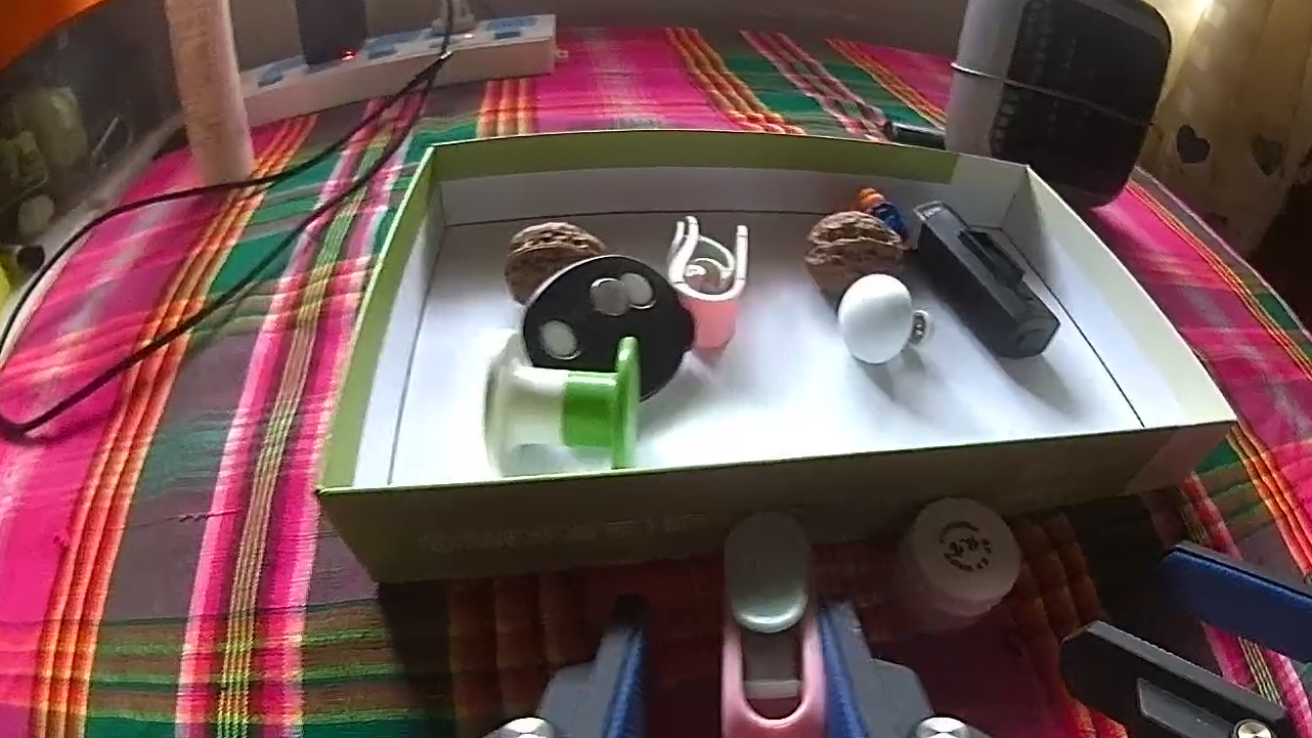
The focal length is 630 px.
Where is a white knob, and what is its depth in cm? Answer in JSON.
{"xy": [876, 316], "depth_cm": 17.2}
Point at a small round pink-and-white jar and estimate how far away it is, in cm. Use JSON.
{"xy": [958, 562], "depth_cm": 12.7}
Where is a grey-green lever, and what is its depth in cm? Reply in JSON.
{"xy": [770, 580], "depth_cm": 11.8}
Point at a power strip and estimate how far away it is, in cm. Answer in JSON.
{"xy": [395, 60], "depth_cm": 28.6}
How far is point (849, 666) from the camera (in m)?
0.097
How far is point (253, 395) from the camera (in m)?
0.152
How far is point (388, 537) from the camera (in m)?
0.110
